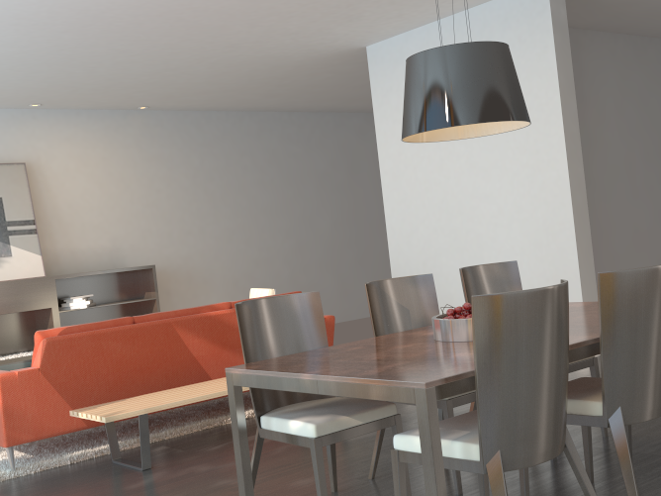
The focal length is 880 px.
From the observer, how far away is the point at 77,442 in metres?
5.90

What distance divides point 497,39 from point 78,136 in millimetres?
5409

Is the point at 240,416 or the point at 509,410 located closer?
the point at 509,410

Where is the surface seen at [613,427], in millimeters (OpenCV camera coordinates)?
(1054, 666, 3273)

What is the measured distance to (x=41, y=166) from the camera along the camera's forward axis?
33.9 ft

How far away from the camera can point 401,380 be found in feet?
9.40

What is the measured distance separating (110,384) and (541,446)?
135 inches

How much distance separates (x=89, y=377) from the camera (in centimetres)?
549

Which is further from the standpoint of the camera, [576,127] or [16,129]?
[16,129]

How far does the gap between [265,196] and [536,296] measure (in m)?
9.71

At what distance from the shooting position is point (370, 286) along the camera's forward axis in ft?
14.6

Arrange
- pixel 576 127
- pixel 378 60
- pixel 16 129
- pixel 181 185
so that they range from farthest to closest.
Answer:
pixel 181 185 → pixel 16 129 → pixel 378 60 → pixel 576 127

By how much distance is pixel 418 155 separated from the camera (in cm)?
857

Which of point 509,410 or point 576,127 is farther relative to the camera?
point 576,127

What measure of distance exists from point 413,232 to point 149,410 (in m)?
4.25

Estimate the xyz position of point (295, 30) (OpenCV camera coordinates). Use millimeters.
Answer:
(-320, -1981, 7986)

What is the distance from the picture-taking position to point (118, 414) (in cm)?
493

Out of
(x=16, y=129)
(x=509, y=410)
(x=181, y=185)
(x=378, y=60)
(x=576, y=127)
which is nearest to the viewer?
(x=509, y=410)

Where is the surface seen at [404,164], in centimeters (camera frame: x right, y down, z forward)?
(73, -83, 874)

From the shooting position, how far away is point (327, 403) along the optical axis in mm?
3888

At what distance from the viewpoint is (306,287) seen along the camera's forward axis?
12.7m

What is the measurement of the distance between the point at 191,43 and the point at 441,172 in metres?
2.62

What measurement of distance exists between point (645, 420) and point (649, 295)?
48 cm
